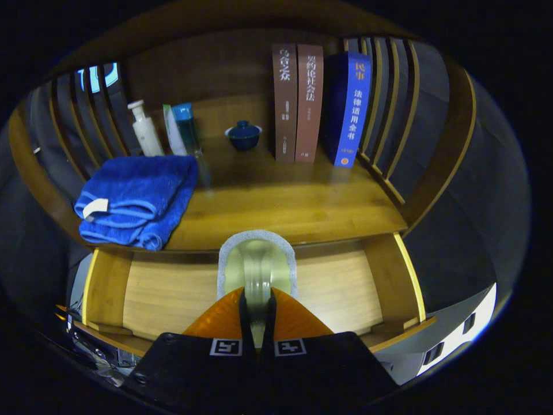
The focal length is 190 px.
- Can you tell if the white pump bottle at [144, 129] is closer to the camera than the folded blue towel at [135, 196]? Answer yes or no.
- No
- Depth of the countertop at [284, 202] from the viewer?
- About 0.275 m
- Now find how far the folded blue towel at [135, 196] is from the open wooden drawer at [163, 294].
- About 0.200 m
- Estimate, in the real 3D scene, the distance from the spot at [334, 279] to the countertop at [284, 202].
- About 0.175 m
- the open wooden drawer at [163, 294] vs the small blue lidded cup at [243, 136], which is further away
- The small blue lidded cup
